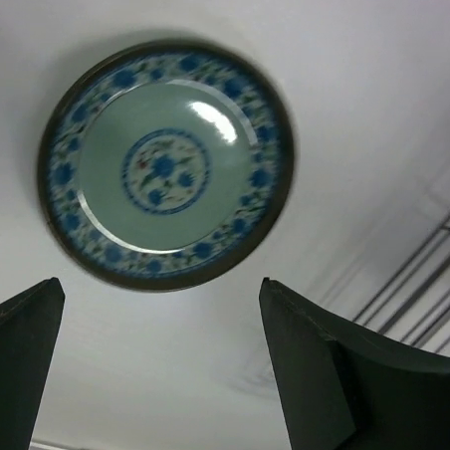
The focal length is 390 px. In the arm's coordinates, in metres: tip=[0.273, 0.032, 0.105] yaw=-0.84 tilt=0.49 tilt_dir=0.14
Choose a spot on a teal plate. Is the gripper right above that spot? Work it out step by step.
Teal plate: at (167, 155)
Going straight down, the gripper lands at: (118, 198)
Error right in the picture ≈ 0.031 m
Error up in the picture ≈ 0.024 m
Picture right, in the arm's axes = (cos(yaw), sin(yaw)) = (cos(-0.84), sin(-0.84)) = (0.667, -0.745)
Picture up, in the arm's axes = (-sin(yaw), cos(yaw)) = (0.745, 0.667)
Move = error right × picture right + error up × picture up = 0.031 × (0.667, -0.745) + 0.024 × (0.745, 0.667) = (0.039, -0.007) m
New position = tip + move = (0.273, 0.032) + (0.039, -0.007) = (0.312, 0.025) m
Length of the move = √(0.039² + (-0.007)²) = 0.040 m
Lined up (within 0.02 m)? 0.040 ≥ 0.02, so no
